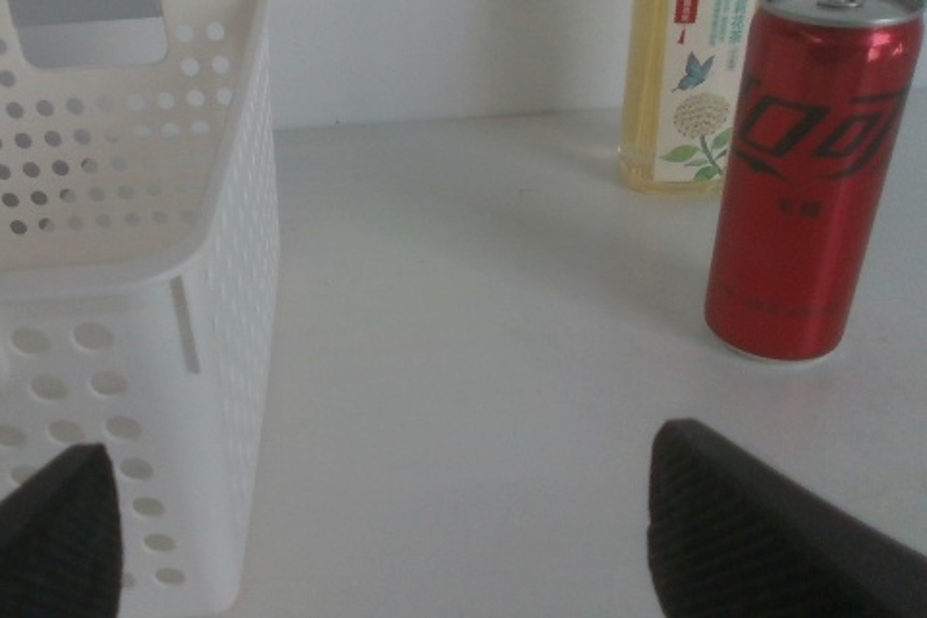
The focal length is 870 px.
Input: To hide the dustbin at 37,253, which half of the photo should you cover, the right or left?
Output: Left
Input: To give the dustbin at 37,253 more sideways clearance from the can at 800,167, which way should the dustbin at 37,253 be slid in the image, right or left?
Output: Left
